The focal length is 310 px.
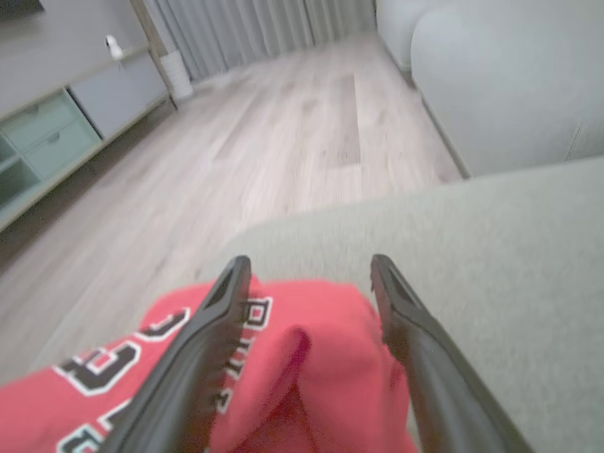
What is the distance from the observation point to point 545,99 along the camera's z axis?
448mm

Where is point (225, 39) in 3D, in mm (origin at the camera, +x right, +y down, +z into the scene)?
(-781, -1920, 3222)

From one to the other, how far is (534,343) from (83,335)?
1.030 metres

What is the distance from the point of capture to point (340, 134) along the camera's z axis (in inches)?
53.37

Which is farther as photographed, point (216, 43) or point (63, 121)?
point (216, 43)

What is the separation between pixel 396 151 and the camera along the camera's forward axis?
1105 millimetres

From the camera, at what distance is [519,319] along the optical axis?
171 millimetres

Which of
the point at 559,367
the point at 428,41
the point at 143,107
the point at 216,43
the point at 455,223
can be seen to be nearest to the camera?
the point at 559,367

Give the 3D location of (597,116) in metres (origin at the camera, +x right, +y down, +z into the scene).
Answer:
(0.386, -0.145, 0.383)

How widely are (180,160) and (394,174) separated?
116.3 cm

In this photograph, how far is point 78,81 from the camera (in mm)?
1701

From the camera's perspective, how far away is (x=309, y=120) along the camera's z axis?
1.574m

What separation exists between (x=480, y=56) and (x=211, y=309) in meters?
0.814

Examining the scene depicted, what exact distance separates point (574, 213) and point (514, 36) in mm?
612

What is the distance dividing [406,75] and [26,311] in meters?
1.983

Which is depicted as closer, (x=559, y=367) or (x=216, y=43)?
(x=559, y=367)

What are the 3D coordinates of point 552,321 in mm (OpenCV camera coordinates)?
(141, 54, 164)

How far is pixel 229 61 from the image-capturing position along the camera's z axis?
3.351 m

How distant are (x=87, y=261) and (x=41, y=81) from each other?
1.376 meters

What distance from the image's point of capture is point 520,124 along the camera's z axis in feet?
1.578

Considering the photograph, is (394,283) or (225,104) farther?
(225,104)

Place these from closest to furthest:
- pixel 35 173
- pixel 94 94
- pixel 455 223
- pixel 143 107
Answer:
pixel 455 223 → pixel 35 173 → pixel 94 94 → pixel 143 107

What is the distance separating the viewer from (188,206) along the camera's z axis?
4.063 feet
